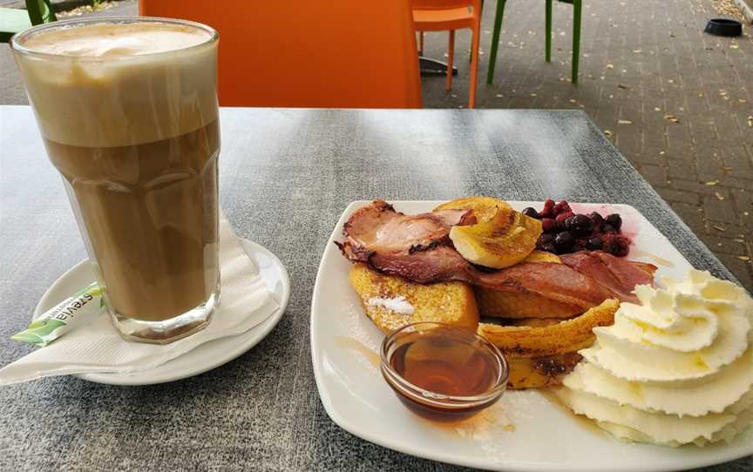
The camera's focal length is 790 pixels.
Prompt: If you measured from the camera, would the crispy bacon at (499, 279) or the surface at (112, 160) be closer?
Response: the surface at (112, 160)

Prompt: What's the camera depth reading for the small glass bowl?
Response: 370 mm

Prompt: Is the french toast slice at (412, 300) or the tall glass of latte the nearer one?
Response: the tall glass of latte

Prompt: In this photo, does the grilled banana slice at (546, 346) lie less than 600 mm from the point the shot was taken from?
Response: yes

Prompt: Let me know whether the white saucer is farther from the camera than 880 mm.
Response: no

Prompt: distance from camera to the surface at (591, 346)?
Response: 427 mm

Prompt: Work out how far the surface at (139, 237) is from the camera's viewpoint.
Response: 414 mm

Prompt: Does the surface at (53, 102) fall at a range of less than 200 mm from the camera?
Response: no

